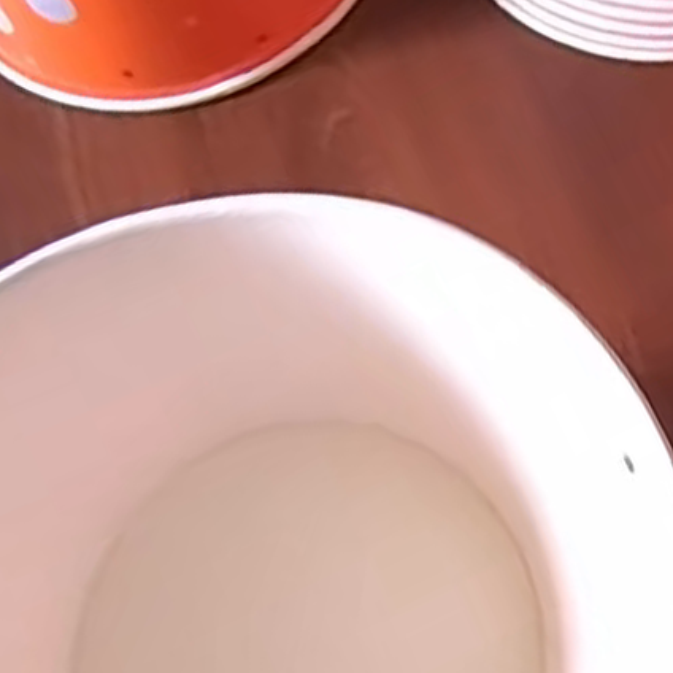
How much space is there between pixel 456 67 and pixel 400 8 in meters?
0.033

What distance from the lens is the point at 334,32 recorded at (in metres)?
0.418

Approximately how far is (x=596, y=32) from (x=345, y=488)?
18.7 centimetres

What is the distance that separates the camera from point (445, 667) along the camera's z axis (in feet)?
1.088

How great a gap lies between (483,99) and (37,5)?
0.152 meters

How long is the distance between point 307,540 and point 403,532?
0.103 ft

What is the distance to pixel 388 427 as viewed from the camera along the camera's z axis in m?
0.350

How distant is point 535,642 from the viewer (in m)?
0.343

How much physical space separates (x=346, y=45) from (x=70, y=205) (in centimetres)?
11.2

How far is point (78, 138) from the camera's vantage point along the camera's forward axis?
1.343ft

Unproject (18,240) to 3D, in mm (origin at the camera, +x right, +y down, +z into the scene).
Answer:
(-105, -33, 399)

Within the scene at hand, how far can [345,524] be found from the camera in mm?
333

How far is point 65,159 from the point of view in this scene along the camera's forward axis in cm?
40.7

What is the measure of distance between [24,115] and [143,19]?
2.67 inches

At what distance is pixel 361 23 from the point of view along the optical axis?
418 mm

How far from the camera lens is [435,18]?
1.360 ft

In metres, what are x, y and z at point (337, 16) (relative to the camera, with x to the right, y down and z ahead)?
(0.000, -0.118, 0.417)

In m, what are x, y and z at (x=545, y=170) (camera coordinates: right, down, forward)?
(0.072, -0.057, 0.385)
